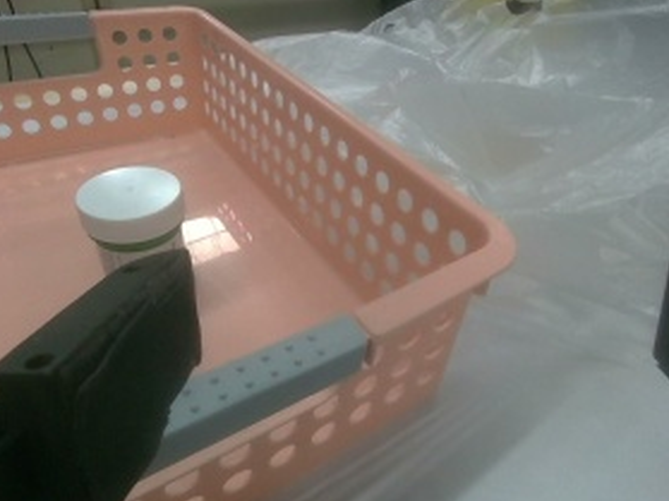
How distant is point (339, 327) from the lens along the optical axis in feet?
0.427

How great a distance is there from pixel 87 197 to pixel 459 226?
14.8cm

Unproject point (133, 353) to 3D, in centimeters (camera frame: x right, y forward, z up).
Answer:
(-2.6, 7.0, -1.3)

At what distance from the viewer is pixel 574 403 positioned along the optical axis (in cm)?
21.5

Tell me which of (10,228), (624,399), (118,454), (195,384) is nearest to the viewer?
(118,454)

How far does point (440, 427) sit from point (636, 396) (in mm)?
92

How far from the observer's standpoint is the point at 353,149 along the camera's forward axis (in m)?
0.224

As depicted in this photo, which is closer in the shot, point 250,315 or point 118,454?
point 118,454

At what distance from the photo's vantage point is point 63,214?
0.298 metres

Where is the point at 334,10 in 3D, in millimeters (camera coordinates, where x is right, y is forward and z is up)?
(2, 1825, 849)

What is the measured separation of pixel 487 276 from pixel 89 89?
0.294m

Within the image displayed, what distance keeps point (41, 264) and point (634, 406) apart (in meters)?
0.284

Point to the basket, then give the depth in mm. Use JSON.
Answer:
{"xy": [430, 238], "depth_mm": 196}

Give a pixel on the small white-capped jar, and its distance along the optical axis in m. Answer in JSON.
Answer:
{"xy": [130, 219], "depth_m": 0.209}

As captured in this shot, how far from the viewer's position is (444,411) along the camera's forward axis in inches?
8.27

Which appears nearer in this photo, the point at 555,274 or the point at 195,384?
the point at 195,384

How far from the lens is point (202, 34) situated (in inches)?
13.30

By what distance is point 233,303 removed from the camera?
252 millimetres

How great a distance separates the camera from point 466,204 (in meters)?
0.178
